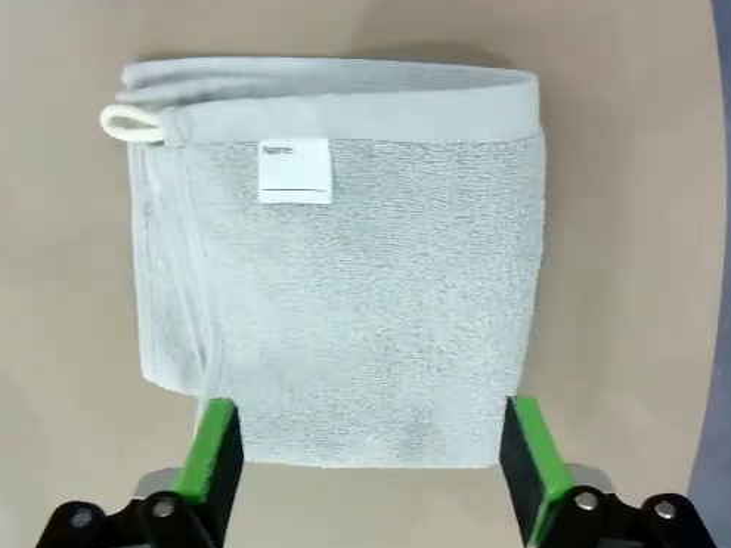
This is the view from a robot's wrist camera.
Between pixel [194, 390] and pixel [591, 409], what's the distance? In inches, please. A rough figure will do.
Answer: Just about 8 in.
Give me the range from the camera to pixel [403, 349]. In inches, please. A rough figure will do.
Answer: About 9 in from the camera.
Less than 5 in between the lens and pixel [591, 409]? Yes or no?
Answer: no
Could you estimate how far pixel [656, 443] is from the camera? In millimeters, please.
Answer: Somewhere near 256 mm.
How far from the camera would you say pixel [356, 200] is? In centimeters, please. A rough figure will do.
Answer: Somewhere near 21 cm.
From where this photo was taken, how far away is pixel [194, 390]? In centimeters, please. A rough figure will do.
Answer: 27 cm from the camera.
